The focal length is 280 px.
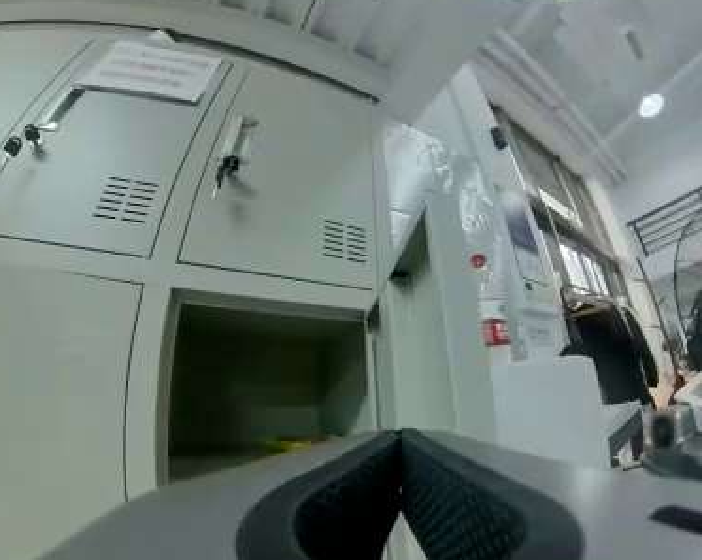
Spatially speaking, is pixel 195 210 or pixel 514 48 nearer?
pixel 195 210

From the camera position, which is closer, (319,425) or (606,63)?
(319,425)

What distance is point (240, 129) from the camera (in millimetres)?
411

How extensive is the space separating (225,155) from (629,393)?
2.025 meters

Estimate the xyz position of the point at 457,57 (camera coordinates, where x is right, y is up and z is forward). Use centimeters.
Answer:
(45.4, 105.3, 108.3)

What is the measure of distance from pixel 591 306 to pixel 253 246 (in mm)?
1904

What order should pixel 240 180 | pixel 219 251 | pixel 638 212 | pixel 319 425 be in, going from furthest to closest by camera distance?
pixel 638 212
pixel 319 425
pixel 240 180
pixel 219 251

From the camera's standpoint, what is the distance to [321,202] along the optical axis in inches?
16.58

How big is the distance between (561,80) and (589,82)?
49.7 centimetres

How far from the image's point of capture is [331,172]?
452 mm

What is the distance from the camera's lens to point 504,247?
1410 millimetres

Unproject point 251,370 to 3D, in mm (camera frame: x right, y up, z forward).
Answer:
(-230, -204, 630)

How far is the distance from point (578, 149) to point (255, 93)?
18.479 ft

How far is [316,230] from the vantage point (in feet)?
1.308

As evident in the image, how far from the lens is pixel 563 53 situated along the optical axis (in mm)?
2619

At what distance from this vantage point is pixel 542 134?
3658 millimetres

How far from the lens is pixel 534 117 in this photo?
3.429m

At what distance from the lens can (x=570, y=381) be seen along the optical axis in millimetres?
446

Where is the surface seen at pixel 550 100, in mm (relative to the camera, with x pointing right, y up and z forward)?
(2812, 2734, 3198)

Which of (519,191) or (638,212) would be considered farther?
(638,212)

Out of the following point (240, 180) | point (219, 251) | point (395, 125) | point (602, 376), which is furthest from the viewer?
point (602, 376)

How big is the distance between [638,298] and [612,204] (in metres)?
2.039

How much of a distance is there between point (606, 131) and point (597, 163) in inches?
27.41
